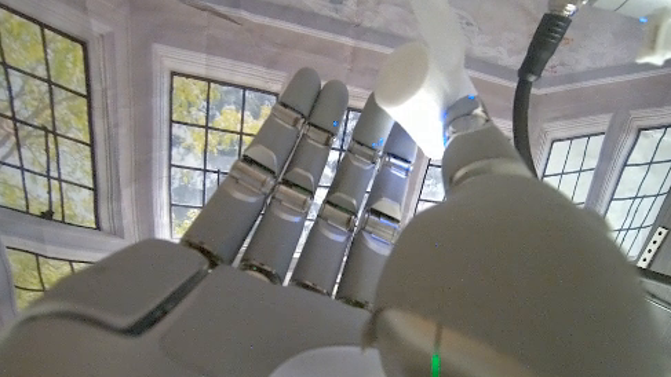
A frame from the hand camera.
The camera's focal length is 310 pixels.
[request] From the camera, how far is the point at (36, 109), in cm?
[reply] 46.1 cm
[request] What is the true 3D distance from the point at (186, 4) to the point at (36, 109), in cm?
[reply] 27.4 cm
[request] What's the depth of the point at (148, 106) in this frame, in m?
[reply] 0.485 m
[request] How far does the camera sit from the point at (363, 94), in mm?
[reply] 546 mm
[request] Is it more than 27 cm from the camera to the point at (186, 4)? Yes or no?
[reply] yes
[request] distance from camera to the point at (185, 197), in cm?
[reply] 53.3 cm
